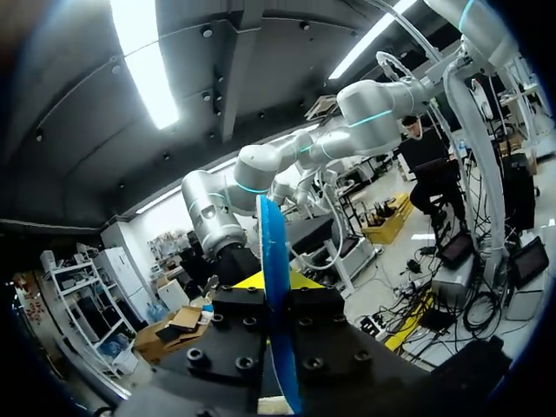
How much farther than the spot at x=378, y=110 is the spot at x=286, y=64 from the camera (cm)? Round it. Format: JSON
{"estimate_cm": 264}

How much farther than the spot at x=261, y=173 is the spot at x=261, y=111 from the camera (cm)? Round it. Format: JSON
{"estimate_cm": 410}

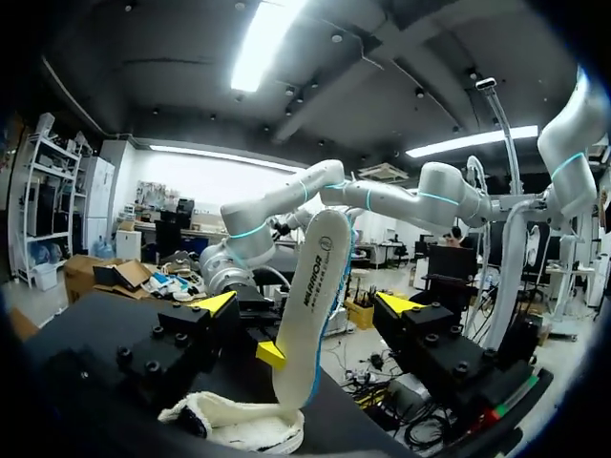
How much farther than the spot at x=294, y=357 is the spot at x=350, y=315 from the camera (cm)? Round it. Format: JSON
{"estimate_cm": 191}

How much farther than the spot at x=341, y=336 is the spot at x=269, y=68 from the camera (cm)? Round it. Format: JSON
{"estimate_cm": 58}

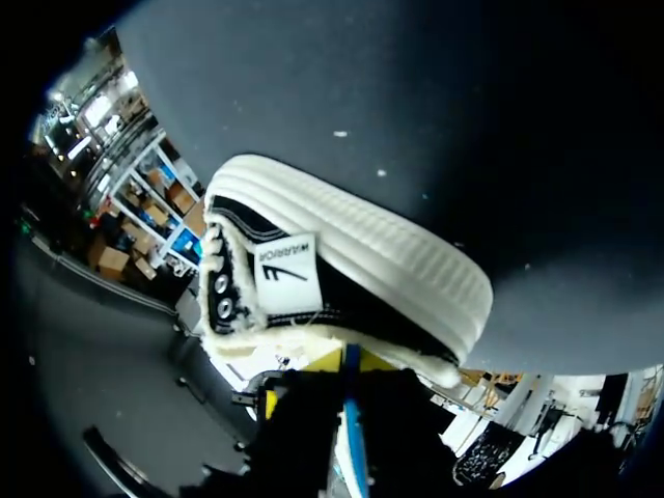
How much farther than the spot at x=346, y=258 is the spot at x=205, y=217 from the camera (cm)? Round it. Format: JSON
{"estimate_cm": 6}

